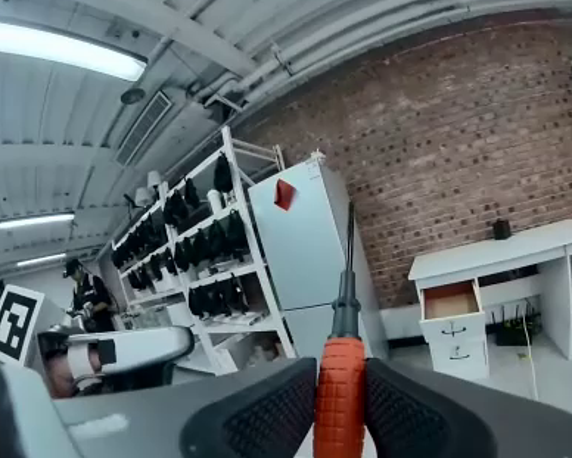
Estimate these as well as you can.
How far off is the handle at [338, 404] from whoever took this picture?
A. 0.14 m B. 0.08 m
B

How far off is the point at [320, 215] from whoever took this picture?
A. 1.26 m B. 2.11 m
A

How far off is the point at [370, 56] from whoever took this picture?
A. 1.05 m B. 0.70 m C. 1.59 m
C

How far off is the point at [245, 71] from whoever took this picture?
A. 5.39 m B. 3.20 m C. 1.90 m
C

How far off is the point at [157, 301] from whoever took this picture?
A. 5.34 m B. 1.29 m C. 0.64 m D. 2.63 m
D

